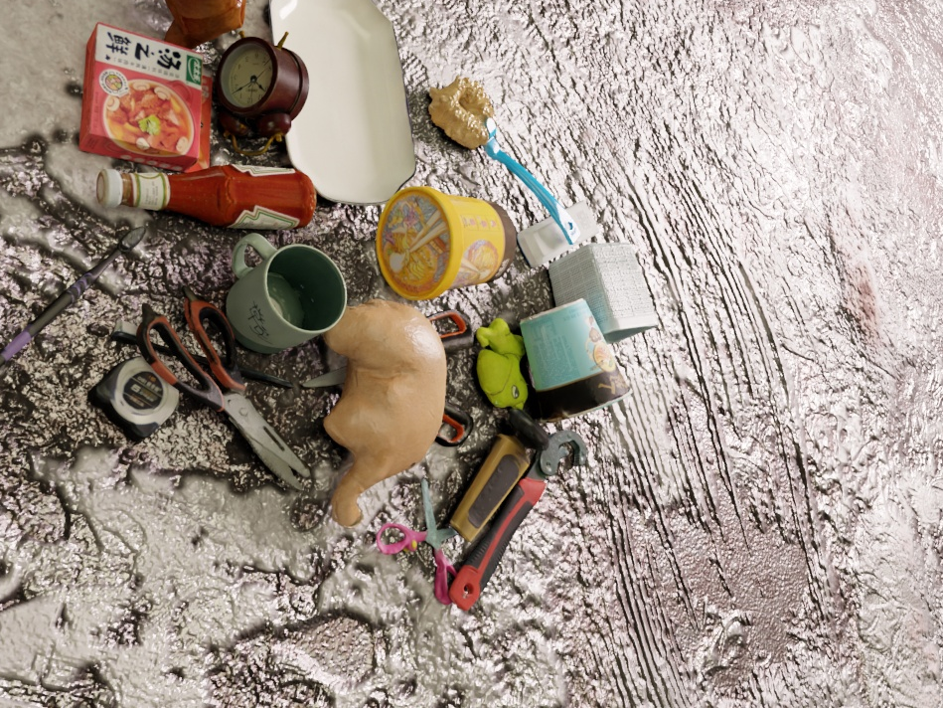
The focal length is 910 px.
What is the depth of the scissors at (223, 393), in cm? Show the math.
Edges: (192, 297), (299, 490)
Real size across the line of sight ≈ 20.4 cm
Size in pixels = √((299 − 192)² + (490 − 297)²) = 221 px
Depth = focal length × real size / size in pixels = 910 × 20.4 / 221 = 84.0 cm
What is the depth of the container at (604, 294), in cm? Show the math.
Edges: (583, 245), (617, 341)
Real size across the line of sight ≈ 12.4 cm
Size in pixels = √((617 − 583)² + (341 − 245)²) = 102 px
Depth = focal length × real size / size in pixels = 910 × 12.4 / 102 = 110.6 cm
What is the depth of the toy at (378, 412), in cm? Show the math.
Edges: (361, 303), (358, 523)
Real size across the line of sight ≈ 21.7 cm
Size in pixels = √((361 − 358)² + (523 − 303)²) = 220 px
Depth = focal length × real size / size in pixels = 910 × 21.7 / 220 = 89.8 cm
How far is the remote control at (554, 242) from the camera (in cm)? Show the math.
Edges: (522, 252), (595, 216)
Real size across the line of sight ≈ 10.2 cm
Size in pixels = √((595 − 522)² + (252 − 216)²) = 81 px
Depth = focal length × real size / size in pixels = 910 × 10.2 / 81 = 114.6 cm
